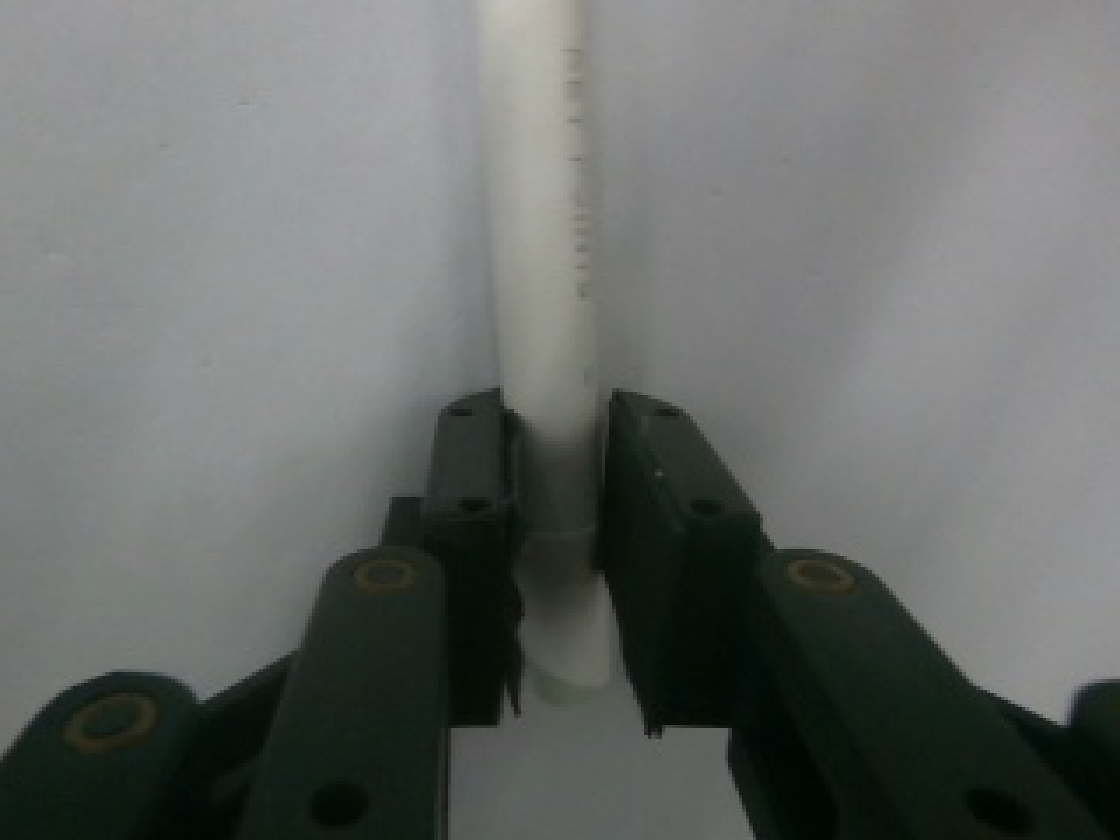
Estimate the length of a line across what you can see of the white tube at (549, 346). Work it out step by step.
Actual size ≈ 1.1 cm
Endpoints: (499, 349), (597, 344)
Size in pixels = √((597 − 499)² + (349 − 344)²) = 98 px
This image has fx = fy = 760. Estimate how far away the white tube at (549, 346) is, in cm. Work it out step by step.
Depth = focal length × actual size ÷ size in pixels = 760 × 1.1 ÷ 98 = 8.5 cm
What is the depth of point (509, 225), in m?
0.080
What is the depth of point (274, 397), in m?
0.101
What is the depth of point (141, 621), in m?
0.106
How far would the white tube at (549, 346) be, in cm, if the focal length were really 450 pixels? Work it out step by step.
Depth = focal length × actual size ÷ size in pixels = 450 × 1.1 ÷ 98 = 5.1 cm
